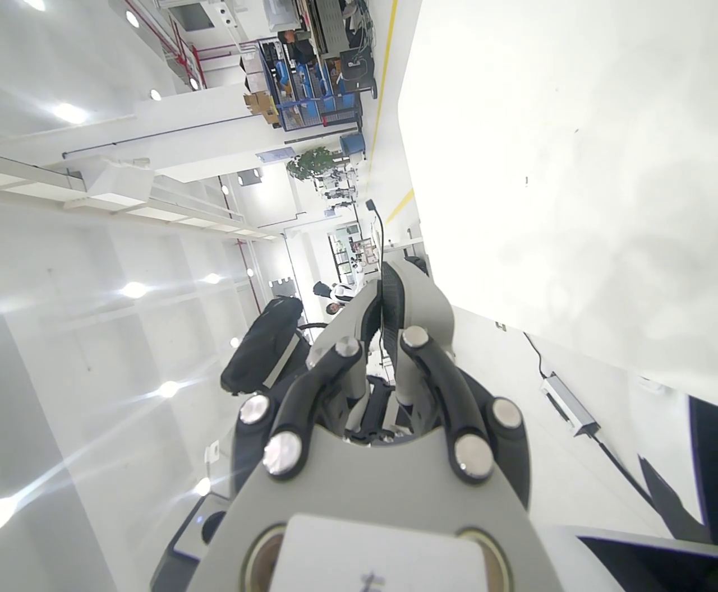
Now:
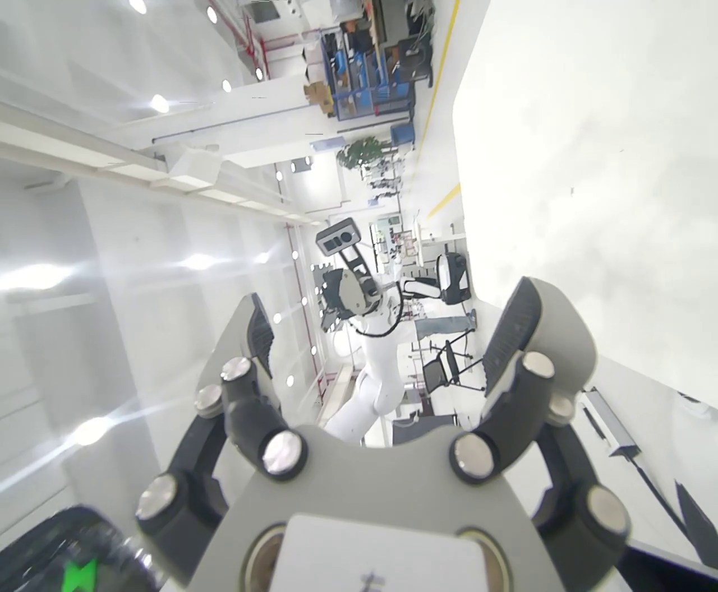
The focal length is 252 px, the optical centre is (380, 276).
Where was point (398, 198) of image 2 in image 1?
[354, 207]
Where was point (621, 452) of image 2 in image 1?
[583, 431]
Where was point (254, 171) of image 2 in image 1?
[195, 186]
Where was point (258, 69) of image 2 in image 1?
[192, 79]
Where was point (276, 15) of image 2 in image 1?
[209, 25]
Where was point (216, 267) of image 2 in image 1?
[155, 294]
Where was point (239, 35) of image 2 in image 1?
[168, 42]
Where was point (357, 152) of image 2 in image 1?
[307, 163]
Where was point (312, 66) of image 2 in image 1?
[252, 76]
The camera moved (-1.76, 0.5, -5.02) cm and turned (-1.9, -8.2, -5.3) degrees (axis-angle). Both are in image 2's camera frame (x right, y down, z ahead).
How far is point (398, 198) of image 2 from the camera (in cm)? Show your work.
In image 1: (354, 207)
Lens distortion: small
With the camera's turn undone = (354, 207) rotated by (1.9, 8.2, 5.3) degrees = (397, 198)
Disparity in x = 397 - 398 = -1 px, too small to triangulate
Estimated depth ≈ 693.5 cm
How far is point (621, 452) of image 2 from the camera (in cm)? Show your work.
In image 1: (583, 431)
Lens distortion: small
With the camera's turn undone = (583, 431) rotated by (1.9, 8.2, 5.3) degrees = (627, 461)
Disparity in y = 461 - 452 = 9 px, too small to triangulate
Estimated depth ≈ 107.1 cm
